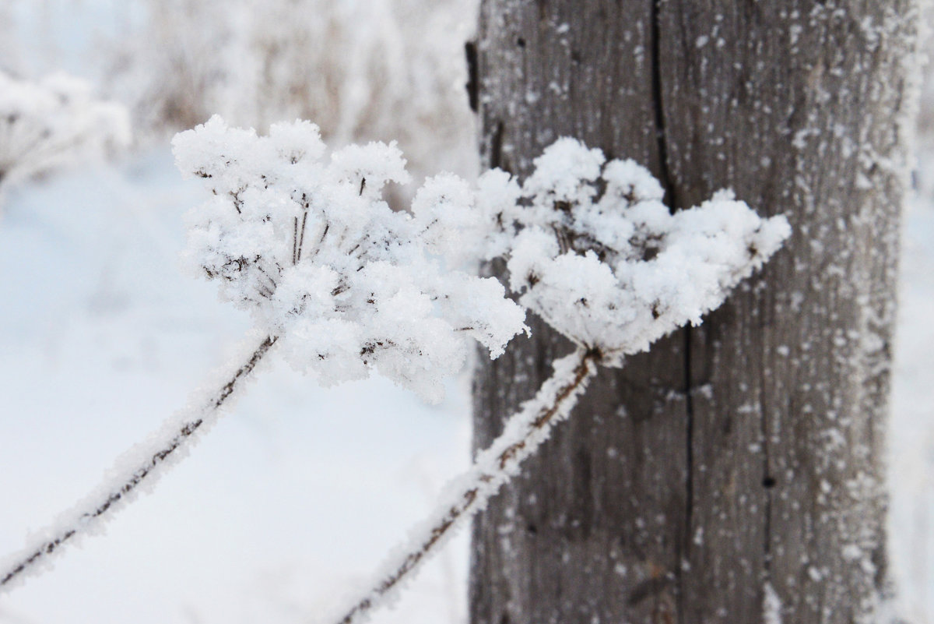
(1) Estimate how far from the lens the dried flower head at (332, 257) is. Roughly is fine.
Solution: 186 millimeters
